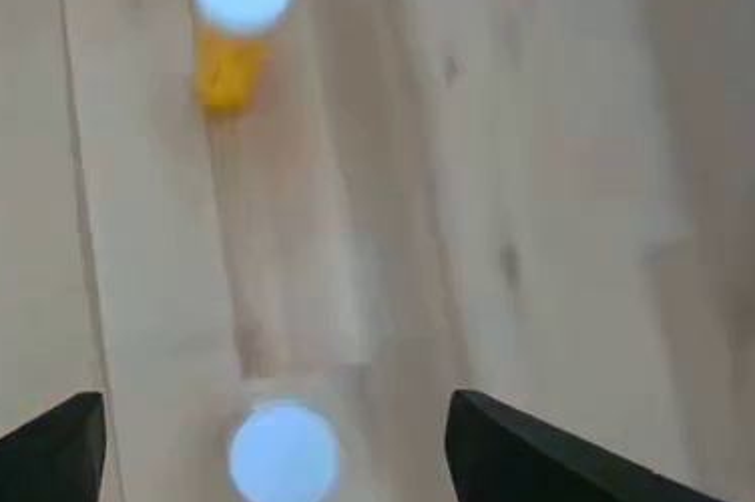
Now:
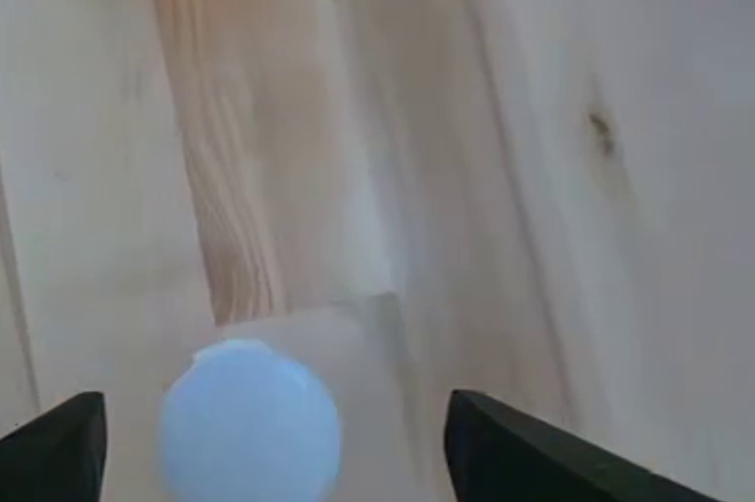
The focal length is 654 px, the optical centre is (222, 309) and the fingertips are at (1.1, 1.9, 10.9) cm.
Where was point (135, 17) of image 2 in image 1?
[196, 164]
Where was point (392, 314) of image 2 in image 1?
[363, 379]
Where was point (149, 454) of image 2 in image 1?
[188, 481]
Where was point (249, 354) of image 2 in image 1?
[265, 402]
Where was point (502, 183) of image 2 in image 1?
[442, 293]
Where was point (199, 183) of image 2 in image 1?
[234, 279]
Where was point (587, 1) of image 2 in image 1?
[506, 171]
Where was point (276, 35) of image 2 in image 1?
[291, 181]
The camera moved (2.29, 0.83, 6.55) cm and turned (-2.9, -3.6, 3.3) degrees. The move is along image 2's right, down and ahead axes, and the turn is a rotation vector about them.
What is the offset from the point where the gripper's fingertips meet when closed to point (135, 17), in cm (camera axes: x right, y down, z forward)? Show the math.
Same point in image 1: (196, 164)
Lens distortion: small
Corrected for the turn = (196, 164) rotated by (2.9, 3.6, -3.3) degrees = (228, 130)
Disparity in y = 130 - 17 = 113 px
Pixels from centre = 130 - 309 = -179 px
Depth = (focal length * move down - pixels from centre * move ahead) / disparity = (654 * 0.83 - (-179) * 6.55) / 113 = (542.82 - (-1172.45)) / 113 = 1715.27 / 113 = 15.2 cm
Right of the camera = (x - centre x) * depth / focal length = (135 - 222) * 15.2 / 654 = -2.0 cm
Down from the camera = (y - centre y) * depth / focal length = (17 - 309) * 15.2 / 654 = -6.8 cm
Offset = (right, down, depth) - fingertips = (-2.0, -6.8, 15.2) - (1.1, 1.9, 10.9) = (-3.1, -8.7, 4.3) cm
Between the fingers? no
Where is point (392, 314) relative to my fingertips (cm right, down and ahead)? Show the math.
Same point in image 1: (363, 379)
Lens distortion: small
Corrected for the turn = (363, 379) rotated by (2.9, 3.6, -3.3) degrees = (409, 337)
Disparity in y = 337 - 314 = 23 px
Pixels from centre = 337 - 309 = 28 px
Depth = (focal length * move down - pixels from centre * move ahead) / disparity = (654 * 0.83 - 28 * 6.55) / 23 = (542.82 - 183.4) / 23 = 359.42 / 23 = 15.6 cm
Right of the camera = (x - centre x) * depth / focal length = (392 - 222) * 15.6 / 654 = 4.1 cm
Down from the camera = (y - centre y) * depth / focal length = (314 - 309) * 15.6 / 654 = 0.1 cm
Offset = (right, down, depth) - fingertips = (4.1, 0.1, 15.6) - (1.1, 1.9, 10.9) = (3.0, -1.8, 4.7) cm
Between the fingers? no
